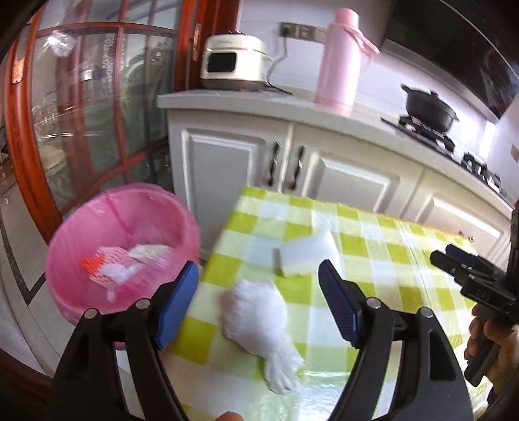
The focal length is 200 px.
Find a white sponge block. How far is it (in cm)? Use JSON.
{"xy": [307, 256], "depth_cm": 26.8}
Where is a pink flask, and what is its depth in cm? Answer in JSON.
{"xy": [336, 62], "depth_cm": 46.0}
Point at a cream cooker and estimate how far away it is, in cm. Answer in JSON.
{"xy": [232, 63], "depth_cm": 52.5}
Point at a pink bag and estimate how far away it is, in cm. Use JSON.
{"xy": [120, 246], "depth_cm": 32.9}
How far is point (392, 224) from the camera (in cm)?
41.8
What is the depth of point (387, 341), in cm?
4.8
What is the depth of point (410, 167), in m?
0.411
